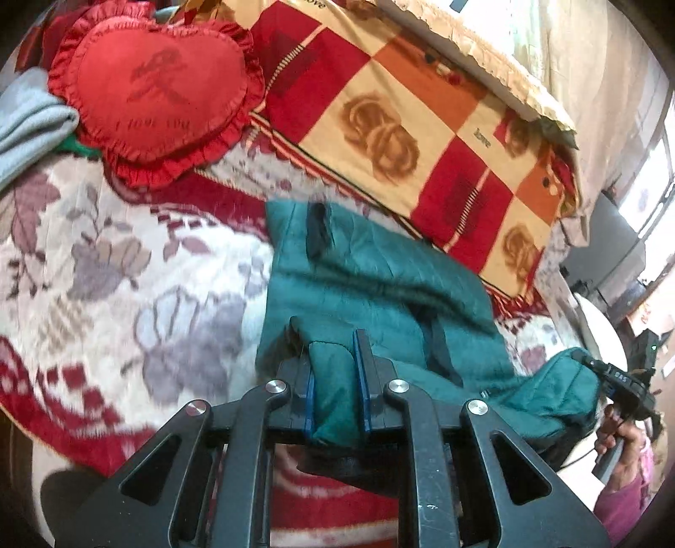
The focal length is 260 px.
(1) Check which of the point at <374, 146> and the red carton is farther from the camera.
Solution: no red carton visible
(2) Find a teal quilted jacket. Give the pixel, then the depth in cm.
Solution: <379, 278>, 34 centimeters
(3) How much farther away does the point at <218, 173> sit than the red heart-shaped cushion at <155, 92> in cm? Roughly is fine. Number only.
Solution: 18
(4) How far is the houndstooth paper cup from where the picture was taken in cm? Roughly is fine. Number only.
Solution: no houndstooth paper cup in view
